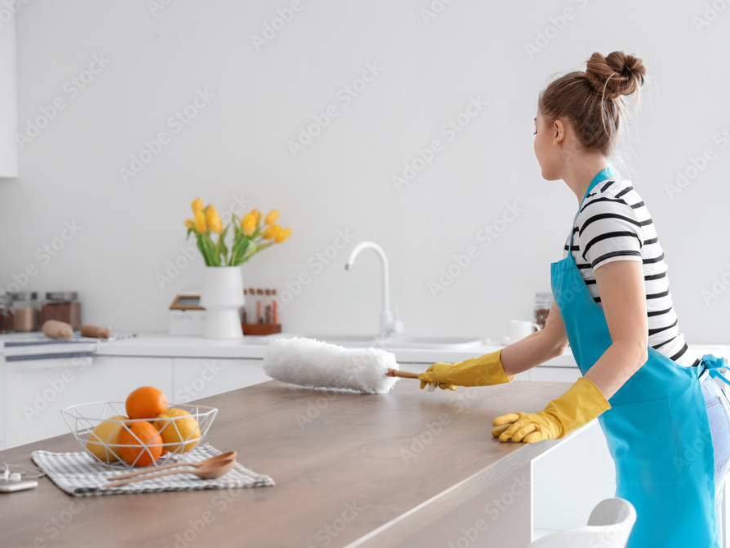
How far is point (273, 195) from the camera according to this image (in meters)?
3.15

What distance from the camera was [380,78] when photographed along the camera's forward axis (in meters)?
3.01

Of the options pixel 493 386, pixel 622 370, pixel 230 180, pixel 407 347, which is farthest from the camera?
pixel 230 180

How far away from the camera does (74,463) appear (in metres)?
1.03

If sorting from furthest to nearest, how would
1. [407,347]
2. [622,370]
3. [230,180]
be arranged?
[230,180] → [407,347] → [622,370]

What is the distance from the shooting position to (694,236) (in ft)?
8.78

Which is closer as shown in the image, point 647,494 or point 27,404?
point 647,494

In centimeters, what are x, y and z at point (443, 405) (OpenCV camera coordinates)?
(14, 23, 146)

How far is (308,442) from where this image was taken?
1.16 metres

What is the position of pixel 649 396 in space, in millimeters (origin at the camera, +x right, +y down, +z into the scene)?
(459, 197, 1312)

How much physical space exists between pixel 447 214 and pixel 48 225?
1688 millimetres

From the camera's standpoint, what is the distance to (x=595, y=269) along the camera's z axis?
4.13 feet

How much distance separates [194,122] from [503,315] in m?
1.42

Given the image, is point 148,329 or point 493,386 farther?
point 148,329

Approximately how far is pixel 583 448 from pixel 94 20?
2524mm

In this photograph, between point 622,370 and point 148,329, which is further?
point 148,329

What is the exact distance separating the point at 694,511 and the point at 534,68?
1888mm

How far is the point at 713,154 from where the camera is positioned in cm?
265

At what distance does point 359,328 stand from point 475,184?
2.24 ft

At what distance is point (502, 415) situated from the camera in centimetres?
131

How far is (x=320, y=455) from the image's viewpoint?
1081 millimetres

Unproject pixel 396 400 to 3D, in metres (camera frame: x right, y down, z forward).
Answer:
(0.06, 0.23, 1.52)

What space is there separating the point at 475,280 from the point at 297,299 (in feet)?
2.27
